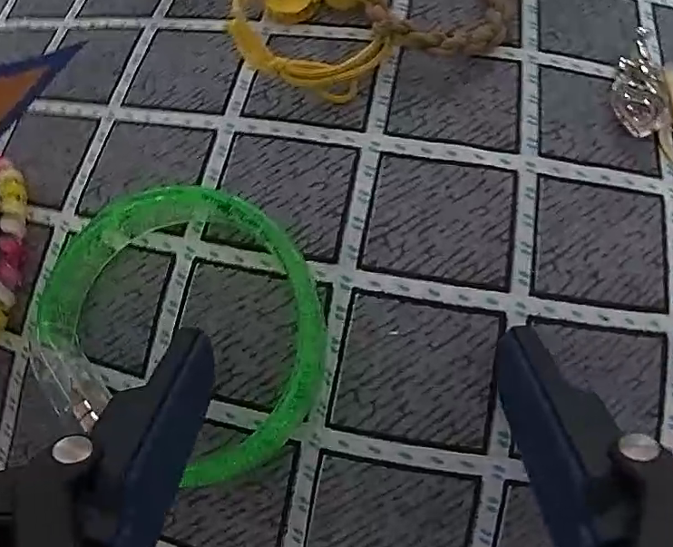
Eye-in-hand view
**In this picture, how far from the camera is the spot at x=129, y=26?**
It's about 17.7 cm away.

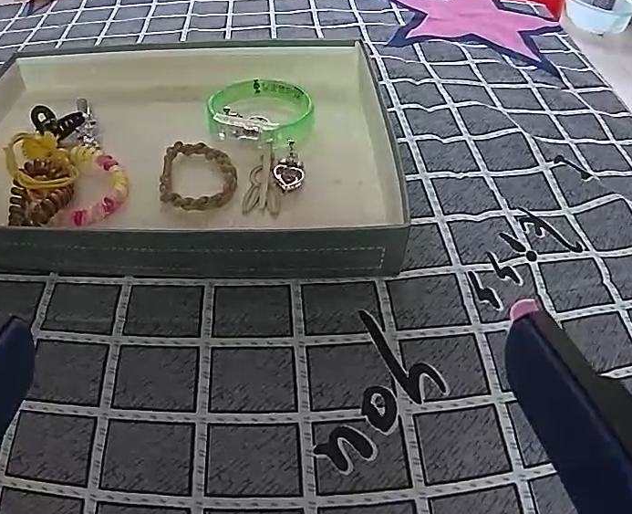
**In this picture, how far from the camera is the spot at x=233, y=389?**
It's about 24.0 cm away.

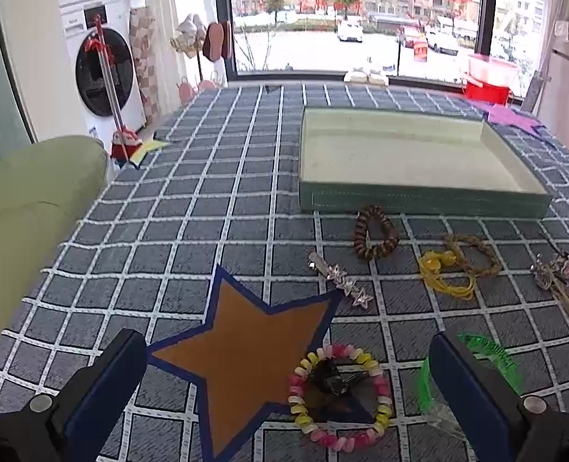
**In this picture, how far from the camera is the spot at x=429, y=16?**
It's about 172.2 cm away.

